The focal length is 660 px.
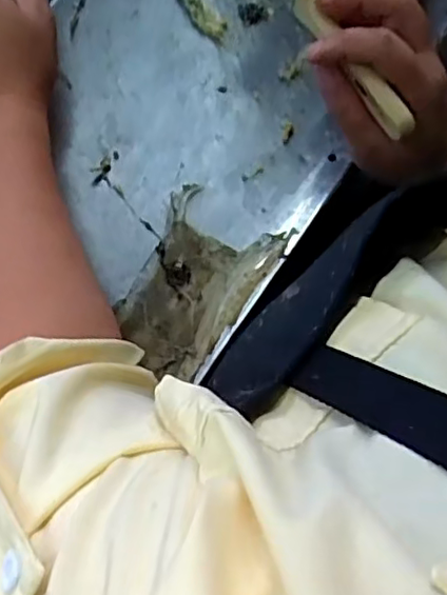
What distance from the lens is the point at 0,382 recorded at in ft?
0.833

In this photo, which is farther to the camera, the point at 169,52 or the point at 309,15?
the point at 169,52

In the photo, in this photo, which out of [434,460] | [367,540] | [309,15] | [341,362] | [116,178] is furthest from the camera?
[116,178]

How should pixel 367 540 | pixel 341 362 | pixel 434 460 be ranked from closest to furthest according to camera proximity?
pixel 367 540, pixel 434 460, pixel 341 362

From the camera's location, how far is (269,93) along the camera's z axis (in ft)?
1.519

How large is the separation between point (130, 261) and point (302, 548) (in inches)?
11.89

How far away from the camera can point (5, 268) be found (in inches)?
13.04

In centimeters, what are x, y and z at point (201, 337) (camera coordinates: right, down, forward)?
(-1.4, 2.6, 41.7)

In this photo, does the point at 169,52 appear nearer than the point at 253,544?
No

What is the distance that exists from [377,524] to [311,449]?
0.052m

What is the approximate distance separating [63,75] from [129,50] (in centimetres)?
5.2

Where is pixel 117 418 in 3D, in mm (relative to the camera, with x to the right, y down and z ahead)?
(-40, 45, 241)

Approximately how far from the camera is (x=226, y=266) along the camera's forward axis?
429 mm

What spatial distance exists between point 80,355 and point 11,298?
0.240 feet

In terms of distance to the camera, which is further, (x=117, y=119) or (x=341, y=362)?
(x=117, y=119)

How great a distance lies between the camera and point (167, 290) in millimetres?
422

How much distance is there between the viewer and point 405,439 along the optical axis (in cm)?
19.1

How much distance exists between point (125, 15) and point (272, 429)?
340 millimetres

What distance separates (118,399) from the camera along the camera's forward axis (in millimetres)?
260

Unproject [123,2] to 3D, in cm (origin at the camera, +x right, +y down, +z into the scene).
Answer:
(-6.9, -20.2, 46.0)

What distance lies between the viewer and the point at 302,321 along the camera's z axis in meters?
0.264

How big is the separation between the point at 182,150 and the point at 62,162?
0.263ft

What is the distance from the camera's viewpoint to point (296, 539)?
5.77 inches
